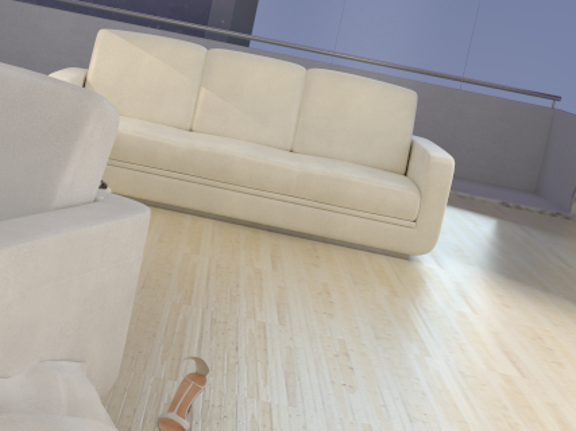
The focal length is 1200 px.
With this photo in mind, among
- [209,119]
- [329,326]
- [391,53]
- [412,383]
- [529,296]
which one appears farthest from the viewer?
[391,53]

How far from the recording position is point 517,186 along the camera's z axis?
9510mm

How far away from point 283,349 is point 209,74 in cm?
290

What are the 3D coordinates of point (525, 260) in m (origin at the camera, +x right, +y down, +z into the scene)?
(1.35, 0.25, 7.16)

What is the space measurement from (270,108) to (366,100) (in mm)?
541

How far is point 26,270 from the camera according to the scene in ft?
7.84

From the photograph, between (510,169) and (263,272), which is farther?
(510,169)

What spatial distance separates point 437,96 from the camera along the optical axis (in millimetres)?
9363

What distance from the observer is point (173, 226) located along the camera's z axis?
19.2ft

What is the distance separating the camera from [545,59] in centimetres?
934

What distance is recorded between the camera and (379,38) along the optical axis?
9272 millimetres

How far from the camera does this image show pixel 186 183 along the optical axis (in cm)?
621

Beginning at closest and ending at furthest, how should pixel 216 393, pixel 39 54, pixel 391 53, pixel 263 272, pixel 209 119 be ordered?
pixel 216 393
pixel 263 272
pixel 209 119
pixel 391 53
pixel 39 54

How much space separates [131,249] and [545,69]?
697 cm

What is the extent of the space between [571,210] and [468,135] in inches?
37.9

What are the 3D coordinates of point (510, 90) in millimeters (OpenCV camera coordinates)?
(1686, -961, 9379)

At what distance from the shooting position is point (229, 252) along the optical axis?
18.2ft

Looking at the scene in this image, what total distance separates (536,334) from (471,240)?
2.21m

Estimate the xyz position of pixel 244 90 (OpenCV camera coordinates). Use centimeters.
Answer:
(-24, -70, 673)

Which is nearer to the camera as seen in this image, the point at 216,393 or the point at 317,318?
the point at 216,393

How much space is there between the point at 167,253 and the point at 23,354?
275cm

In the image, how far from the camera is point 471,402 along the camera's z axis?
4.08m

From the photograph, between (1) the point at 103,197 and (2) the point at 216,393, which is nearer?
(1) the point at 103,197
